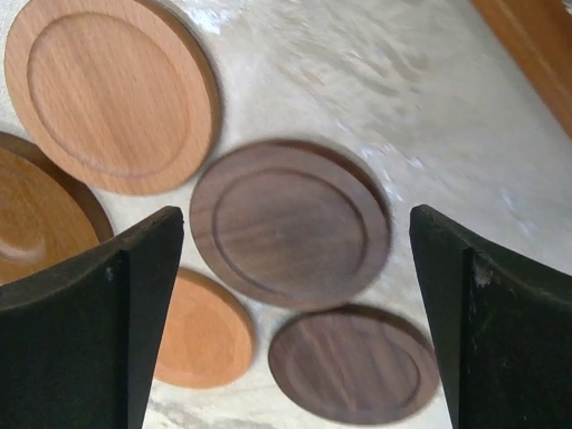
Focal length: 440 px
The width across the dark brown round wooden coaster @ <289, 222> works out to 9 cm.
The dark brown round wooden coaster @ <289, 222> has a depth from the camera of 19 cm.
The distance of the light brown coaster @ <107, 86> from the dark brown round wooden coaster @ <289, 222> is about 9 cm.
